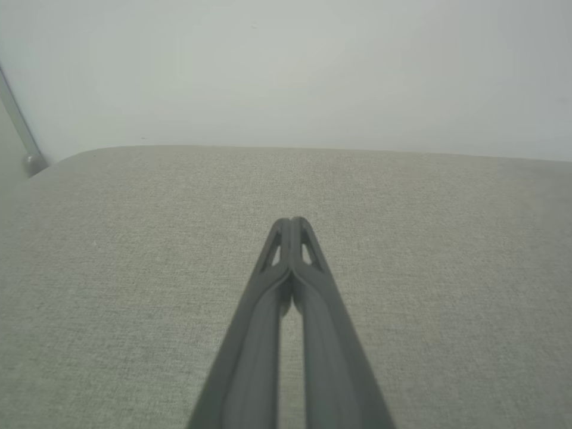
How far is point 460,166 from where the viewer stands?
0.409m

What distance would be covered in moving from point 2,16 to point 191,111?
1.330 feet

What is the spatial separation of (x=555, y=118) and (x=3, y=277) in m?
0.928

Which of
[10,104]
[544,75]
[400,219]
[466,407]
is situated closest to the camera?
[466,407]

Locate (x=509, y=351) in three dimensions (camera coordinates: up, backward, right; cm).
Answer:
(-9.6, -18.9, 15.5)

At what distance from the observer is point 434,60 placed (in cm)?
53.5

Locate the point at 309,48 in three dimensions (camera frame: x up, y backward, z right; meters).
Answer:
(0.322, -0.547, 0.046)

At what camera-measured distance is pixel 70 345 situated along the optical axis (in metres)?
0.203

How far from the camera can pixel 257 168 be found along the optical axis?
403 millimetres

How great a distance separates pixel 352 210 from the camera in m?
0.310

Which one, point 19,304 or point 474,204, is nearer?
point 19,304

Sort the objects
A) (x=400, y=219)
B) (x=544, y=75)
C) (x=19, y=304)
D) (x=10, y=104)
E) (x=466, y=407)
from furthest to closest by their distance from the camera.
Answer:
(x=10, y=104) → (x=544, y=75) → (x=400, y=219) → (x=19, y=304) → (x=466, y=407)

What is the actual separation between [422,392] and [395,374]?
1.8 cm

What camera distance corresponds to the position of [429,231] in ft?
0.920

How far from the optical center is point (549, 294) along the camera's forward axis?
0.220 metres

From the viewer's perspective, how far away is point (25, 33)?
0.576m

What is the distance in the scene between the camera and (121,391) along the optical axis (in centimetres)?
18.1

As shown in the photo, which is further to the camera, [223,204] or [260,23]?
[260,23]

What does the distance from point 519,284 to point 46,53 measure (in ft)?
2.879

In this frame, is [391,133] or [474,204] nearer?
[474,204]

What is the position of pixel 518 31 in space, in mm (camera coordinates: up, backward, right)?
(347, -490, 438)

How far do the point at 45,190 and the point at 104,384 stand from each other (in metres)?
0.302

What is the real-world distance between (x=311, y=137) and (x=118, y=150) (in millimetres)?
377
